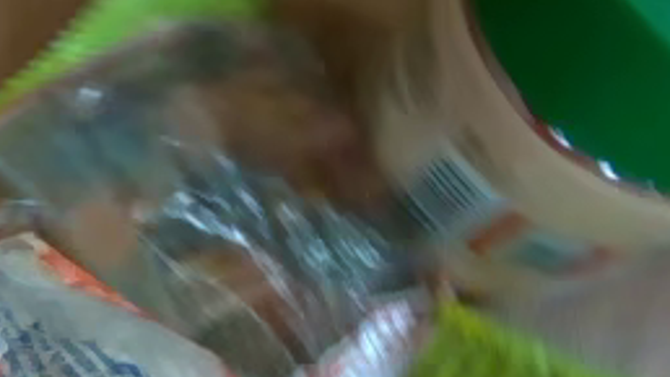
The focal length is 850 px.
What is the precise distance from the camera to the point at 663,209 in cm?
14.0

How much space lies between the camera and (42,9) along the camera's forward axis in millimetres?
183

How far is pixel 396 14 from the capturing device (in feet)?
0.705

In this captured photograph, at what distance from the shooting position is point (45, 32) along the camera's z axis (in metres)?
0.181
